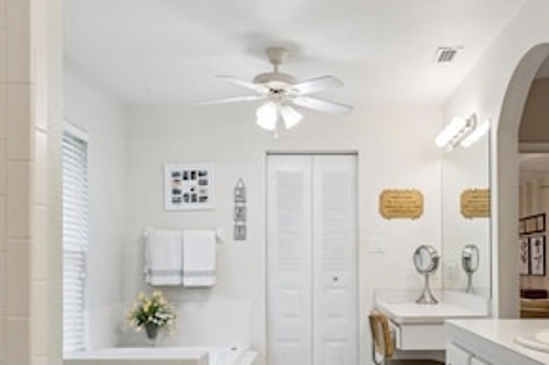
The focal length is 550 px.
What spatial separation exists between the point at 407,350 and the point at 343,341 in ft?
3.62

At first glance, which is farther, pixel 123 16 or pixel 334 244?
pixel 334 244

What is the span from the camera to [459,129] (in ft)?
12.6

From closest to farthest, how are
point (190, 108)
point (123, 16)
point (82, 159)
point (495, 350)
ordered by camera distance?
point (495, 350)
point (123, 16)
point (82, 159)
point (190, 108)

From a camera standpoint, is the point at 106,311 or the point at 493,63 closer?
the point at 493,63

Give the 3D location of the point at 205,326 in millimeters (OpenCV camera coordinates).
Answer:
(-558, 1185, 4447)

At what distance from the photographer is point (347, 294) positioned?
447 centimetres

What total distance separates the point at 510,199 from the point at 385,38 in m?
1.16

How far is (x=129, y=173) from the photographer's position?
4.70 m

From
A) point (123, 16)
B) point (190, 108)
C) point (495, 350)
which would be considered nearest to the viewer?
point (495, 350)

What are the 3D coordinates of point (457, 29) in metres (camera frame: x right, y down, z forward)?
(1.01, -0.82, 3.13)

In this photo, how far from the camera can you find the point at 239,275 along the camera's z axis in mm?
4526

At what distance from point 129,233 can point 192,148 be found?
0.86 meters

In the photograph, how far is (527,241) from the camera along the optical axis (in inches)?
233

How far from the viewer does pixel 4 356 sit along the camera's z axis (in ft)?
2.65

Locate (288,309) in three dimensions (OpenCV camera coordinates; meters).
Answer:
(0.12, 1.06, 4.49)

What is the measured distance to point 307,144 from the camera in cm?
460

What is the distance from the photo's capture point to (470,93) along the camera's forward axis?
3.72 metres

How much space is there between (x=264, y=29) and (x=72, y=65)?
4.58 feet

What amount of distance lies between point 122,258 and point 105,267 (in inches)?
13.4

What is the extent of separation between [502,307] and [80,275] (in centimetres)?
276

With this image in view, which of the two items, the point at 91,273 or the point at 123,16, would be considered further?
the point at 91,273

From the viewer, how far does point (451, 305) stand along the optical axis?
3.94m
